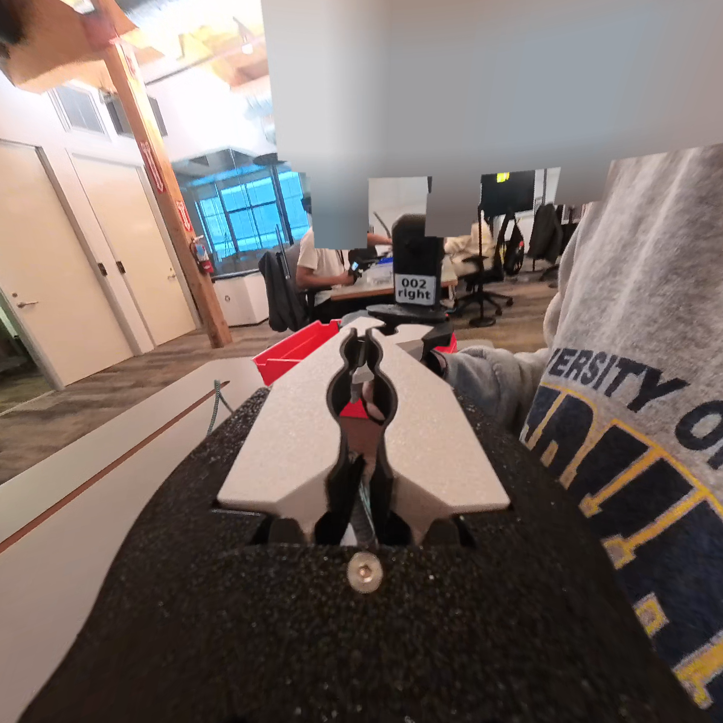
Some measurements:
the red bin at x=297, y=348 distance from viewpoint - 0.6 metres
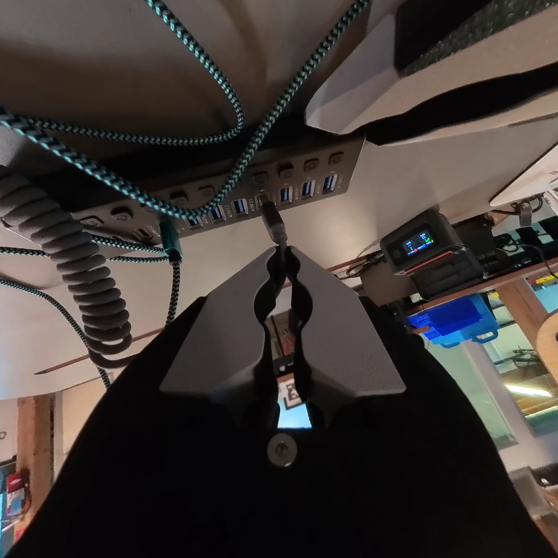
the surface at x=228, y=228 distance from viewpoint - 0.2 metres
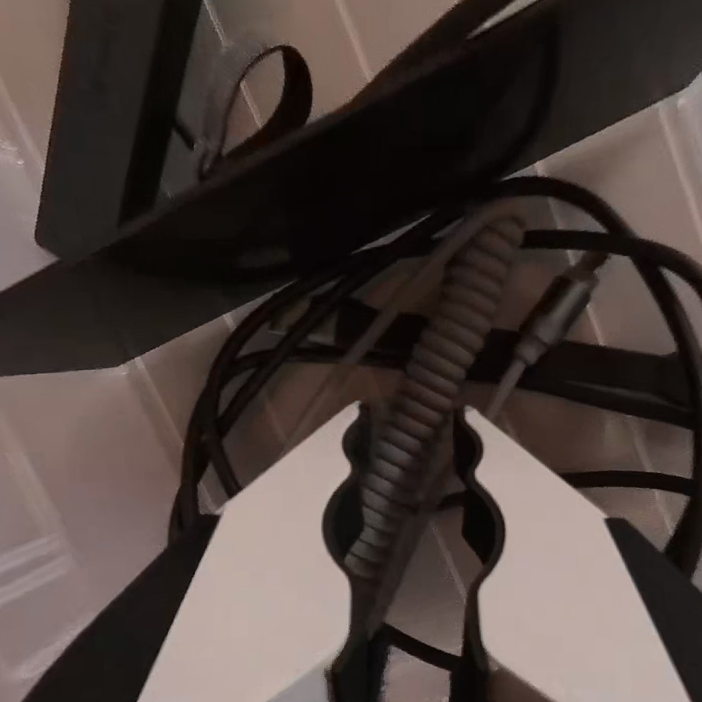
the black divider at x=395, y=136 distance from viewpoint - 0.1 metres
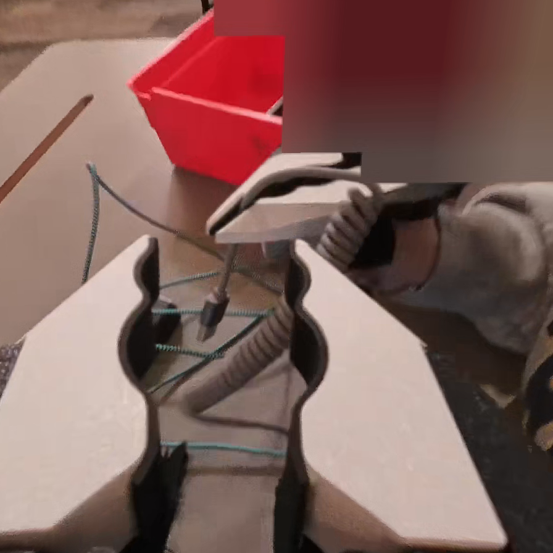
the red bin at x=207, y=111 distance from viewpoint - 0.4 metres
